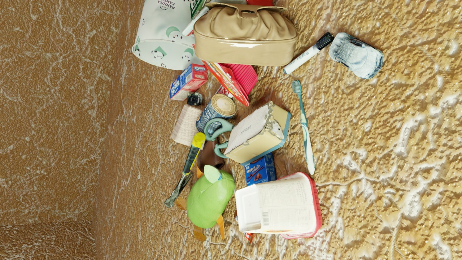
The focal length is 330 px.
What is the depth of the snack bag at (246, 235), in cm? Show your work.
Edge pixels: (235, 210), (252, 240)
True span across the line of sight ~ 8.1 cm
Apparent span = sqrt((252 - 235)**2 + (240 - 210)**2) = 34 px
Distance = focal length * true span / apparent span = 330 * 8.1 / 34 = 78.6 cm
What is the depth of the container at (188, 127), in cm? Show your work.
Edge pixels: (195, 107), (180, 143)
True span across the line of sight ~ 11.8 cm
Apparent span = sqrt((195 - 180)**2 + (143 - 107)**2) = 39 px
Distance = focal length * true span / apparent span = 330 * 11.8 / 39 = 99.8 cm
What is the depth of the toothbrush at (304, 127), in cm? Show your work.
Edge pixels: (295, 80), (312, 175)
True span across the line of sight ~ 18.4 cm
Apparent span = sqrt((312 - 295)**2 + (175 - 80)**2) = 97 px
Distance = focal length * true span / apparent span = 330 * 18.4 / 97 = 62.6 cm
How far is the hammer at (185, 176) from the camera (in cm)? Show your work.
Edge pixels: (203, 133), (169, 208)
True span across the line of sight ~ 24.0 cm
Apparent span = sqrt((203 - 169)**2 + (208 - 133)**2) = 82 px
Distance = focal length * true span / apparent span = 330 * 24.0 / 82 = 96.6 cm
